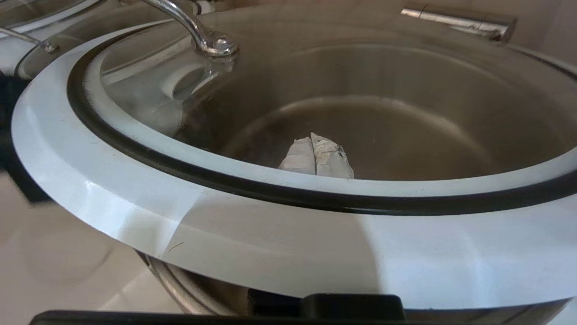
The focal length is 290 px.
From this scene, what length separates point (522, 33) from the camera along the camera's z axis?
317mm

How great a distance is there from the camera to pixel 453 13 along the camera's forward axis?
340 mm

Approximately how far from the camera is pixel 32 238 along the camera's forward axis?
36.2 cm

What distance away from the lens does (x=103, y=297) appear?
0.935 feet

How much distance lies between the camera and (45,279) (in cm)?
31.4

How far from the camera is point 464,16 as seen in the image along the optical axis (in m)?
0.336

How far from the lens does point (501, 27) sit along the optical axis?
319 mm
